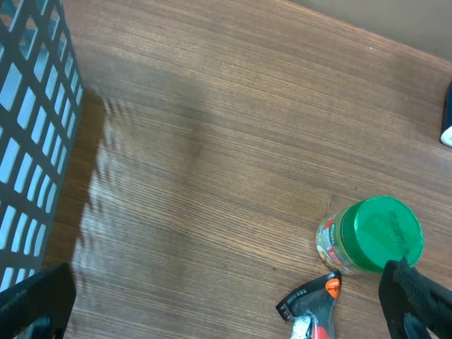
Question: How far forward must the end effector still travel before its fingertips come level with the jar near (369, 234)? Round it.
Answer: 13 centimeters

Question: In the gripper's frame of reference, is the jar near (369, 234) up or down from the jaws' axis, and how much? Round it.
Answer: down by 9 centimeters

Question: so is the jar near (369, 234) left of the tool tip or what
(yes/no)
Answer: no

